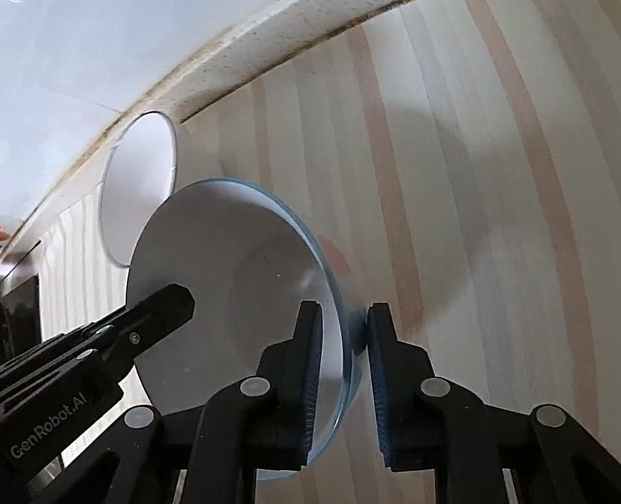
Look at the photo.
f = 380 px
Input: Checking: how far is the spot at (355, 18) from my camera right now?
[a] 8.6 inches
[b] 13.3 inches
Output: [a] 8.6 inches
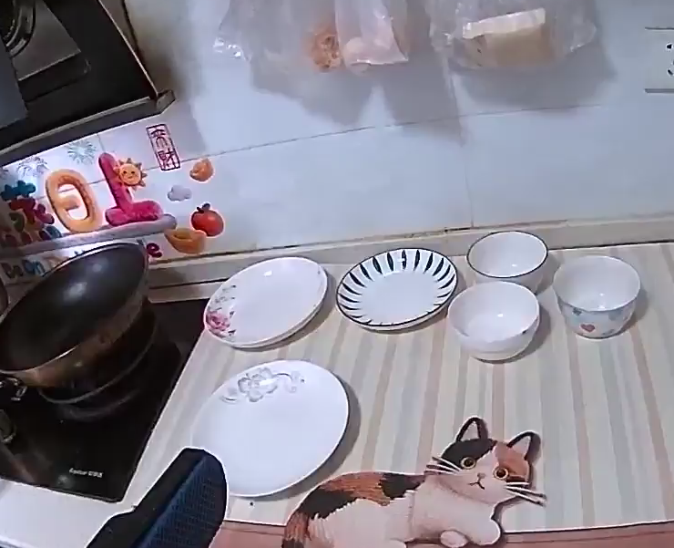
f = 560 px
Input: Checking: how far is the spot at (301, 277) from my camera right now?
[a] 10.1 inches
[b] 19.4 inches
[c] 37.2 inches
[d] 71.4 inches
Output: [c] 37.2 inches
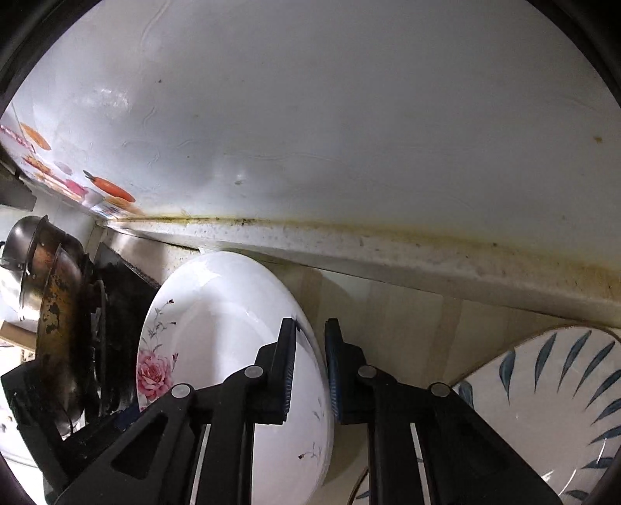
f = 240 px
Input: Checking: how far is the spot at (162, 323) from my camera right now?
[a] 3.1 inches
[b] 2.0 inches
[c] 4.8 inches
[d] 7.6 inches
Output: [d] 7.6 inches
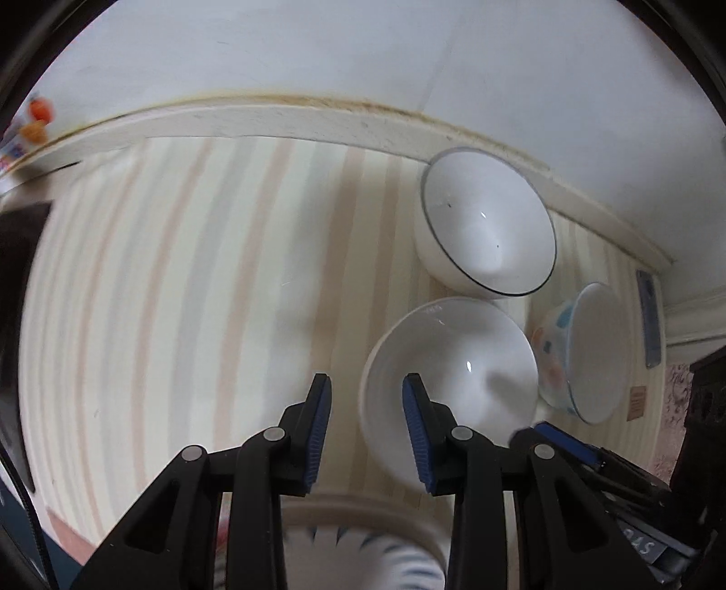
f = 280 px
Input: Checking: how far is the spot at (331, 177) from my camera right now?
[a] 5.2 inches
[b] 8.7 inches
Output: [b] 8.7 inches
